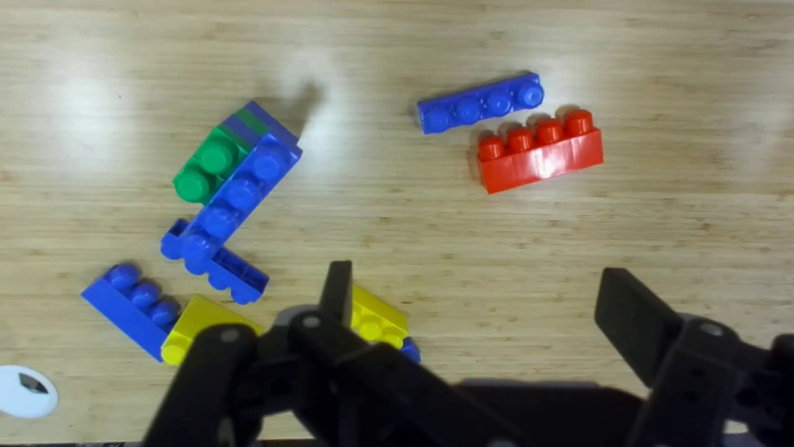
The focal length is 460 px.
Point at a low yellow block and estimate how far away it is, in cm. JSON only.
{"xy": [205, 314], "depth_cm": 54.1}
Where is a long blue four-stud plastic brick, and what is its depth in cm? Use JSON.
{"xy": [230, 272], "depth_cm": 51.9}
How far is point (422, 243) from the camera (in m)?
0.56
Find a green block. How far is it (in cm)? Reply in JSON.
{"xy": [224, 149], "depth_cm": 34.7}
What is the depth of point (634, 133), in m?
0.51
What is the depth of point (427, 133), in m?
0.48
